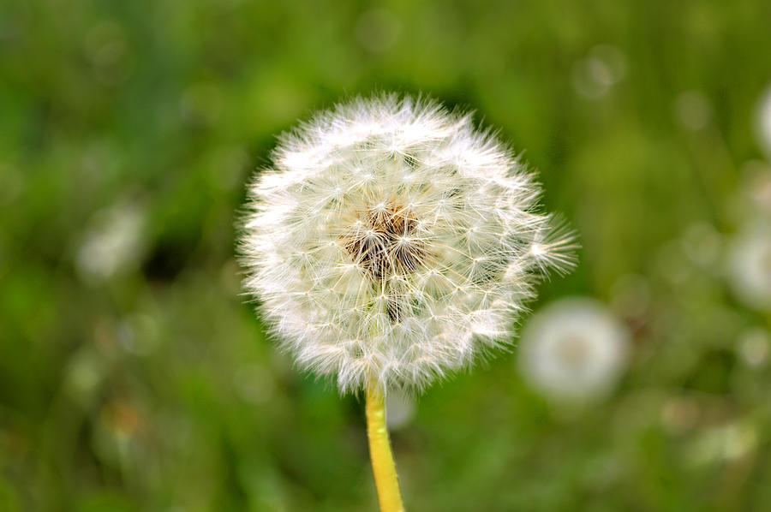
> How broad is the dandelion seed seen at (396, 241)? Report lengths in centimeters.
5 cm.
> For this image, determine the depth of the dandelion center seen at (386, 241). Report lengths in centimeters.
21 cm.
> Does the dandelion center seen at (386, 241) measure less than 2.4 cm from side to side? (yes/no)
Yes.
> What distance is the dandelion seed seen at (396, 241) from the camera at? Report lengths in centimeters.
21 cm.
